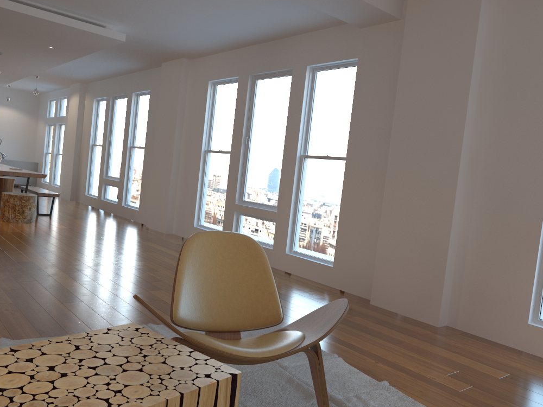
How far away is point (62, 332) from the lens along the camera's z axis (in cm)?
284

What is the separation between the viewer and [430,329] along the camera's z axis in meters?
3.79

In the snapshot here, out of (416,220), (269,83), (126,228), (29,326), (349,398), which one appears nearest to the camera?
(349,398)

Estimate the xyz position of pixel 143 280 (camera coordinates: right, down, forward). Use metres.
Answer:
(-1.15, 0.69, 4.32)

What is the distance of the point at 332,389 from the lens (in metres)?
2.45

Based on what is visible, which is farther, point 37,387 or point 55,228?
point 55,228

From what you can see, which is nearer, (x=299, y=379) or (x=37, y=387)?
(x=37, y=387)

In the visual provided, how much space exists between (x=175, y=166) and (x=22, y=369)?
6.43 meters

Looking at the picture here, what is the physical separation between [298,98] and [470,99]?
2133 millimetres

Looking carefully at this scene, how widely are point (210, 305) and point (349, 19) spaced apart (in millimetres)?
3345

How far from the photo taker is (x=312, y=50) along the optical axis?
5337mm

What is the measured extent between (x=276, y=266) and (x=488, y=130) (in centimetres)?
279

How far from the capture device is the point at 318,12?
15.5ft

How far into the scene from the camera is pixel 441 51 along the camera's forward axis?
3.97 meters

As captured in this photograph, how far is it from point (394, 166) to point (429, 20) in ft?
4.14

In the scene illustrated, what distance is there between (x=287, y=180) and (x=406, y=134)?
1.72 m

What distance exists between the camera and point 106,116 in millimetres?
9957

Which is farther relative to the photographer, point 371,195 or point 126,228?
point 126,228

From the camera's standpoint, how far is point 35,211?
7.11 metres

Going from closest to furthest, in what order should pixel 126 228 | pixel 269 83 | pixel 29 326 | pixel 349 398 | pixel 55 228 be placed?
pixel 349 398 < pixel 29 326 < pixel 269 83 < pixel 55 228 < pixel 126 228

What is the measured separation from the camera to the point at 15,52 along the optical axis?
744 cm

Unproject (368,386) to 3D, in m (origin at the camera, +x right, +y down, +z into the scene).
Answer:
(0.51, 0.96, 2.52)

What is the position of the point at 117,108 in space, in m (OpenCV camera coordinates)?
(-3.12, -1.92, 9.76)
